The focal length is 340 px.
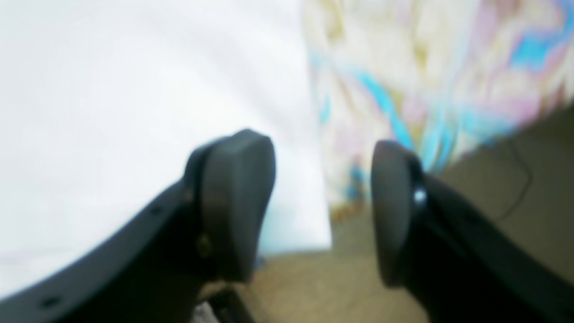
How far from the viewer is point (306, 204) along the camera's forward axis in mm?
130

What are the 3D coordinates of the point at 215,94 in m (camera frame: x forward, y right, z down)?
(0.130, -0.026, -0.024)

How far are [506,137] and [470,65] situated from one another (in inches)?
1.27

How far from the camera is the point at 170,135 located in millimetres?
129

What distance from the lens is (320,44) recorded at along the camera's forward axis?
131mm

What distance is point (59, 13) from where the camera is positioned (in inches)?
5.05

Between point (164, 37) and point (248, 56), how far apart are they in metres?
0.030

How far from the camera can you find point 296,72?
0.429 ft

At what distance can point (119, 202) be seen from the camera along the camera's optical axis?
12.9 cm

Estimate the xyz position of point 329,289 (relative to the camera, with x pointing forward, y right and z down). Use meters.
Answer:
(0.861, 0.110, 0.332)

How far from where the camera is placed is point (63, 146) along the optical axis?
12.8cm

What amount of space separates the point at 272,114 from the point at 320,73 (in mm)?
24

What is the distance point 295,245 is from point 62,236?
8.5 centimetres

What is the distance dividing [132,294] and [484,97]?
13.5cm

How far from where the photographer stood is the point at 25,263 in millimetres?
129

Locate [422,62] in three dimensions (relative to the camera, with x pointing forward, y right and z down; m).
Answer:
(0.131, 0.052, -0.038)

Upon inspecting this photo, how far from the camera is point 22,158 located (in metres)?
0.128

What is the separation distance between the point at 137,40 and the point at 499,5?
0.448ft
